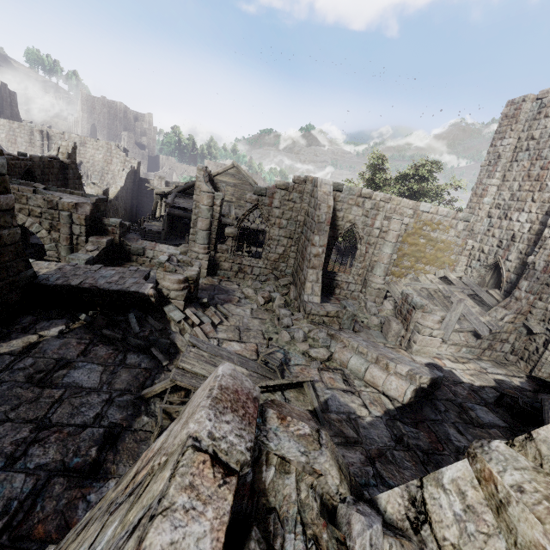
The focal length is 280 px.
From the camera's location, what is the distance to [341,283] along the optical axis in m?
16.0

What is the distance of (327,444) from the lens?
154cm

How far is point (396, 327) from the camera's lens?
11414 millimetres

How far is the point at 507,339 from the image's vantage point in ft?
40.2

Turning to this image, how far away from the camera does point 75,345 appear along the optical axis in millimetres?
7645

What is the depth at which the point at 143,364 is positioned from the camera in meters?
7.44

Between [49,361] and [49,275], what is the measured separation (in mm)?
3699

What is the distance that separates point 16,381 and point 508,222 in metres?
19.9

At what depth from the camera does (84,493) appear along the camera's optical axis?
441cm

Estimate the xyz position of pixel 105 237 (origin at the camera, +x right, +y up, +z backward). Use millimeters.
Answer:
(-8211, 1809, -13305)

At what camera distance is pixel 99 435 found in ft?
17.6

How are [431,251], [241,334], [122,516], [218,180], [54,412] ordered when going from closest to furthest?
[122,516] < [54,412] < [241,334] < [431,251] < [218,180]

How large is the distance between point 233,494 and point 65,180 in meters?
25.5

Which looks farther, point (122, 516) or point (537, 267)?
point (537, 267)

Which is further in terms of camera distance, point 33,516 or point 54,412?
point 54,412

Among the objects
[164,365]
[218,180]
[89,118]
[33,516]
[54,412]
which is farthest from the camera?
[89,118]

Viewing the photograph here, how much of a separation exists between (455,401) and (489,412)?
1.03 meters

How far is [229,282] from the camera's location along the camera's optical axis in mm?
14539

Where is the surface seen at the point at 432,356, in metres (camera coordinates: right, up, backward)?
(6.39, -3.29, -11.15)

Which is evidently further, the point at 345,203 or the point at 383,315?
the point at 345,203

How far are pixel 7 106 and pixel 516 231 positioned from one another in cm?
5878

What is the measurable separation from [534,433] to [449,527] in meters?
0.73

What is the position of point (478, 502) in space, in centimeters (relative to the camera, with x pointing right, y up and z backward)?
(111, -124, -150)
